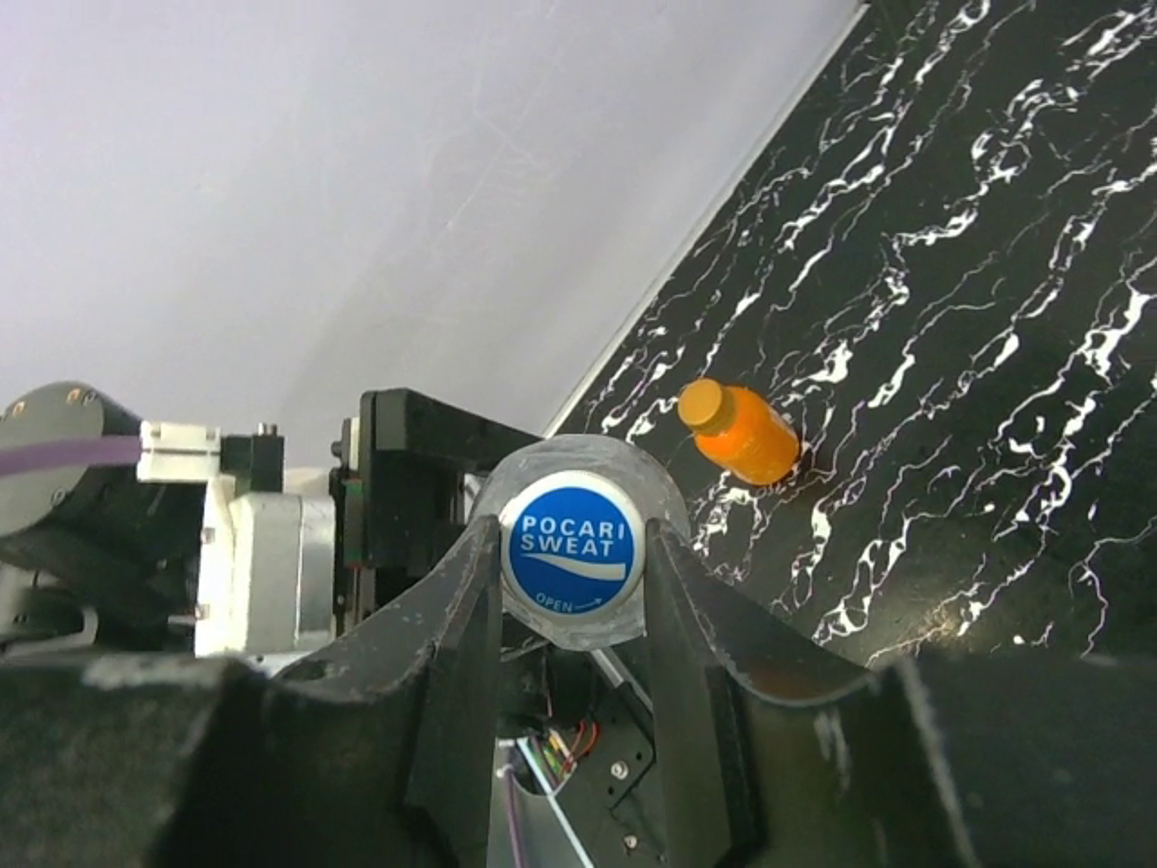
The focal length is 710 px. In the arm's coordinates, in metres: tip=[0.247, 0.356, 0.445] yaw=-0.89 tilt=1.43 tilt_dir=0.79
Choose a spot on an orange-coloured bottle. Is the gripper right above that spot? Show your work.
Orange-coloured bottle: at (736, 425)
Where the gripper would land: (577, 533)
Error right in the image ≈ -0.114 m (measured parallel to the ground, though from here the point appears right of the landing spot)
Error up in the image ≈ 0.223 m
Image right, in the arm's axes = (cos(yaw), sin(yaw)) = (cos(-0.89), sin(-0.89)) = (0.629, -0.777)
Image up, in the arm's axes = (-sin(yaw), cos(yaw)) = (0.777, 0.629)
Move = error right × image right + error up × image up = -0.114 × (0.629, -0.777) + 0.223 × (0.777, 0.629) = (0.102, 0.229) m
Goal = tip + move = (0.247, 0.356) + (0.102, 0.229) = (0.349, 0.585) m
Length of the move = √(0.102² + 0.229²) = 0.251 m
Lined up (within 0.02 m)? 0.251 ≥ 0.02, so no
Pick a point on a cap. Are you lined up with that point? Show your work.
Cap: at (705, 402)
Where the gripper would land: (577, 533)
Error right in the image ≈ -0.124 m (measured parallel to the ground, though from here the point appears right of the landing spot)
Error up in the image ≈ 0.236 m
Image right, in the arm's axes = (cos(yaw), sin(yaw)) = (cos(-0.89), sin(-0.89)) = (0.629, -0.777)
Image up, in the arm's axes = (-sin(yaw), cos(yaw)) = (0.777, 0.629)
Move = error right × image right + error up × image up = -0.124 × (0.629, -0.777) + 0.236 × (0.777, 0.629) = (0.105, 0.245) m
Goal = tip + move = (0.247, 0.356) + (0.105, 0.245) = (0.352, 0.601) m
Length of the move = √(0.105² + 0.245²) = 0.267 m
Lined up (within 0.02 m)? 0.267 ≥ 0.02, so no
